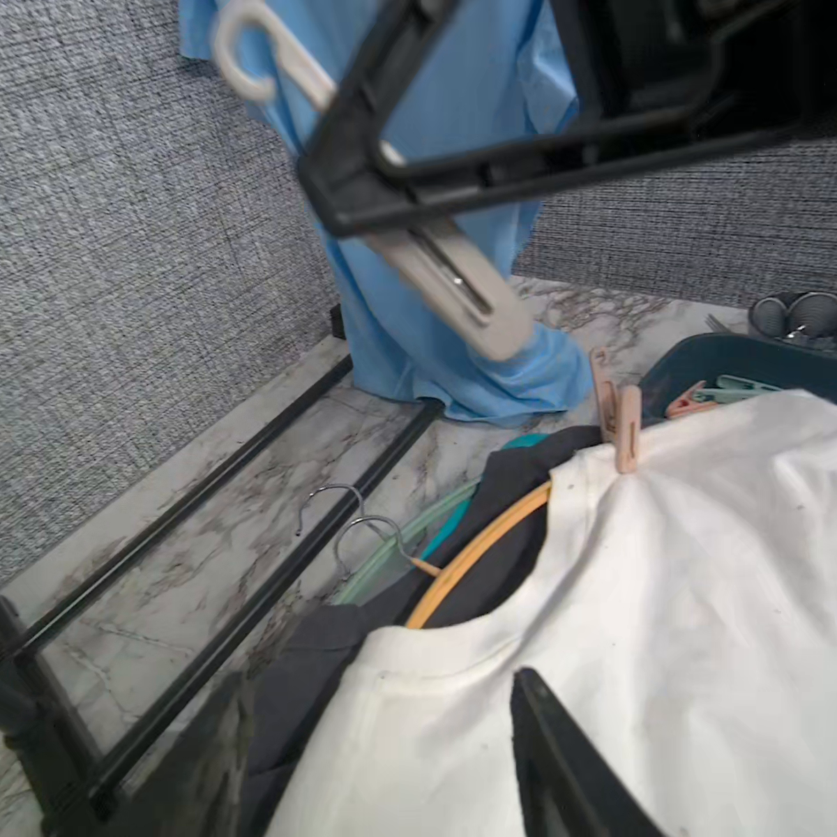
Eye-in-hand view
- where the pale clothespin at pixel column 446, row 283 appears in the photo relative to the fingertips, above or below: Above
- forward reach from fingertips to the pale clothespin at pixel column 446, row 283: 3.3 cm
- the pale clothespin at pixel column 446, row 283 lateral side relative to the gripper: Right
